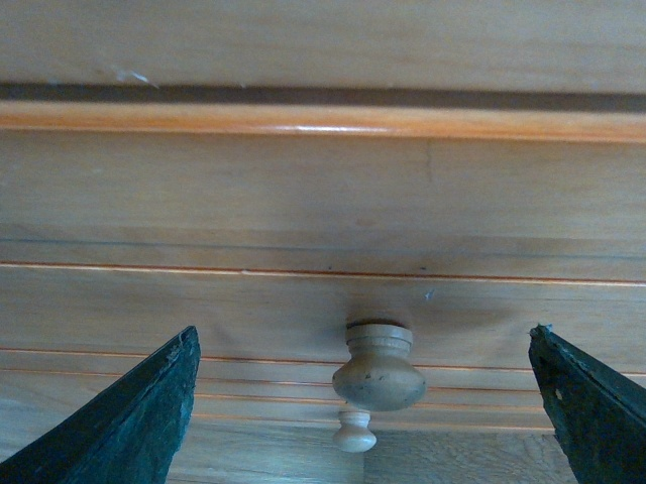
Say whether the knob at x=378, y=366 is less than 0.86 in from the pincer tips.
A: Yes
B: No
A
